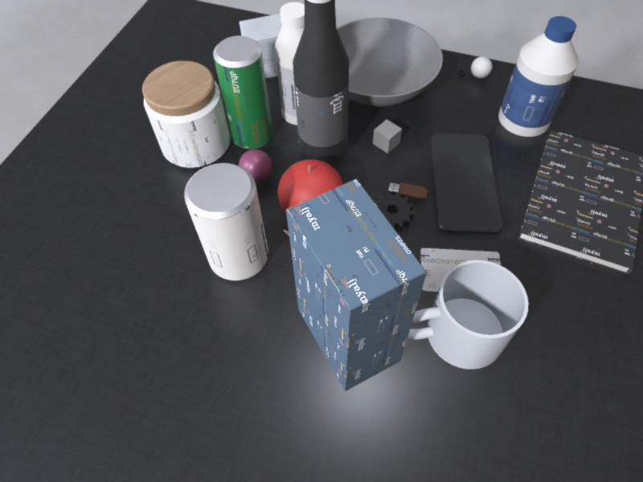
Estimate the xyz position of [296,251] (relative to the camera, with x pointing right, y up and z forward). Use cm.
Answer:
(-2.1, -0.9, 43.6)

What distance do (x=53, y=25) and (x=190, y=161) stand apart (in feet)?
5.948

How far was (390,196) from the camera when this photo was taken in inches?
24.21

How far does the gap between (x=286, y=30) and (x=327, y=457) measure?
452 millimetres

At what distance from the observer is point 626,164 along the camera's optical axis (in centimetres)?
63.6

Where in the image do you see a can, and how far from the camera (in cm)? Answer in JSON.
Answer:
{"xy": [228, 220], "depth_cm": 47.7}

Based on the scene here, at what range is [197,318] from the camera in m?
0.548

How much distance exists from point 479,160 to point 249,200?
12.41 inches

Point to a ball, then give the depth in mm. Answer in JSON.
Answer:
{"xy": [256, 164], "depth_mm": 615}

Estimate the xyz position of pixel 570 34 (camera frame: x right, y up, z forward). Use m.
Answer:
(0.271, 0.226, 0.576)

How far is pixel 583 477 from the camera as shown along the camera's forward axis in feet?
1.504

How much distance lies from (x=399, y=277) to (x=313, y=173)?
0.746 feet

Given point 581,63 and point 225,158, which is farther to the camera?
point 581,63

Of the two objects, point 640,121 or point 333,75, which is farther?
point 640,121

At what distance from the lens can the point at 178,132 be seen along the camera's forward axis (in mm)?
603

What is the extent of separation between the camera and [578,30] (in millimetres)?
1970

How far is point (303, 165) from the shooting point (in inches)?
22.52

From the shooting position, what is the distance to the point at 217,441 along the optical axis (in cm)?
48.1

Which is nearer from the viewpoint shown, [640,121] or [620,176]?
[620,176]
